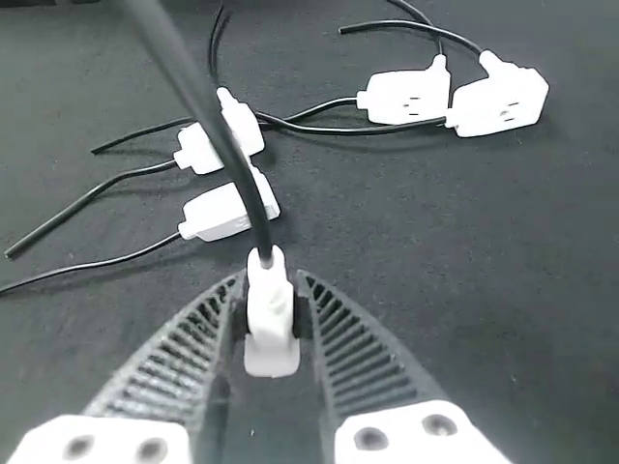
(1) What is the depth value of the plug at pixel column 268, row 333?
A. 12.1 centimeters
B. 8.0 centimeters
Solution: A
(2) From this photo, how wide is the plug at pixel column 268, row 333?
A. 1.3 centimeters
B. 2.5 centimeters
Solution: A
